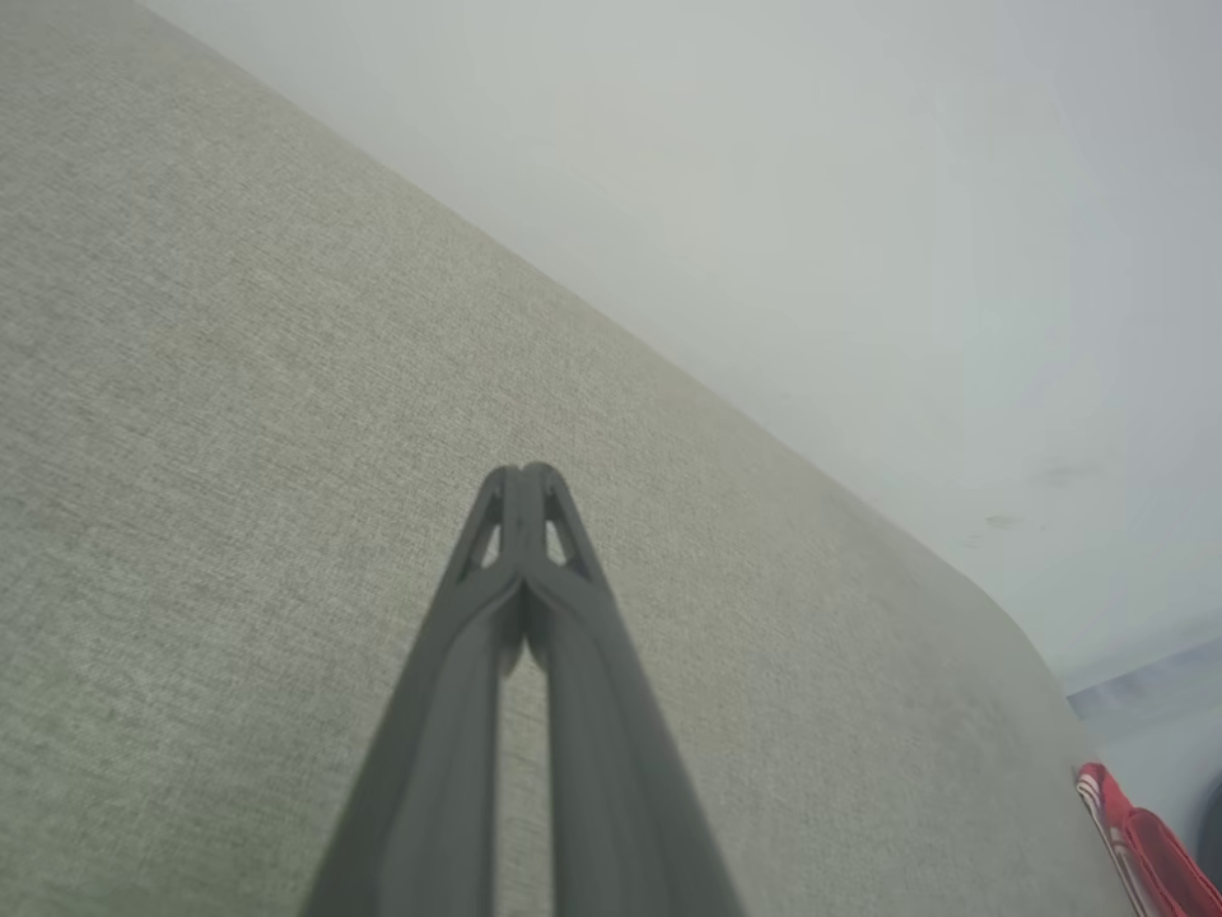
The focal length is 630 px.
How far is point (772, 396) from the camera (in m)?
0.707
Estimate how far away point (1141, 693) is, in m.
0.918
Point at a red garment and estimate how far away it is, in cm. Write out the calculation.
Position in the image: (1158, 876)
Edges: (1119, 873), (1171, 832)
Apparent size = sqrt((1171 - 1119)**2 + (873 - 832)**2) = 66 px
Actual size ~ 4.4 cm
Distance from the camera = focal length * actual size / apparent size = 630 * 4.4 / 66 = 42.0 cm
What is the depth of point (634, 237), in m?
0.602
